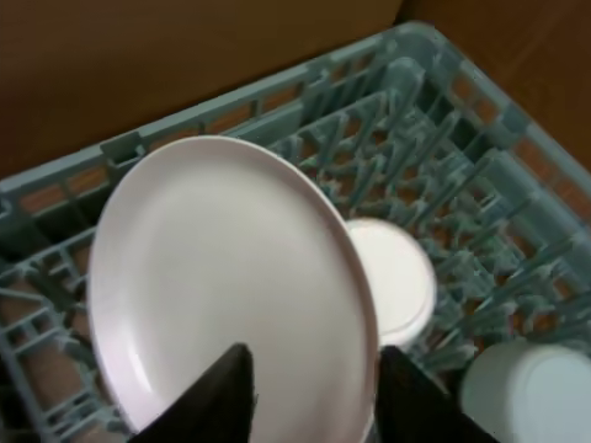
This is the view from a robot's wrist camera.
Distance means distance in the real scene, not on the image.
point [565, 37] / point [461, 99] distance: 13.7 centimetres.
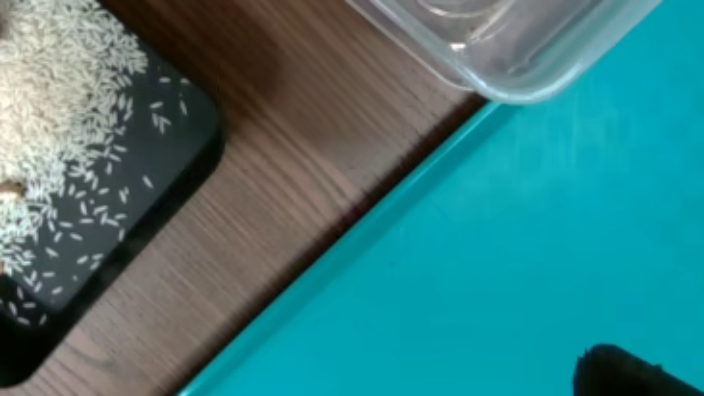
point [424, 356] / point [166, 158] distance: 16.7 centimetres.
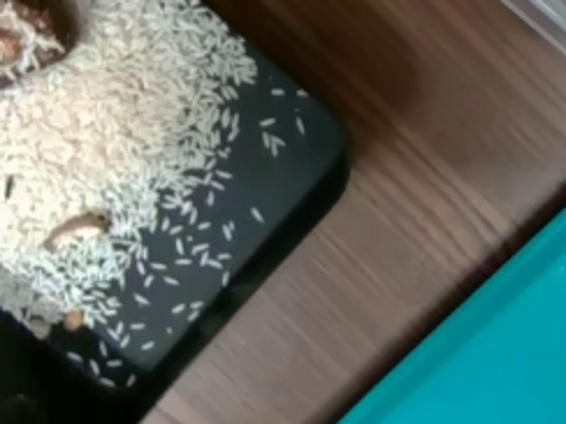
point [430, 318] / point [425, 91] distance: 9.7 centimetres.
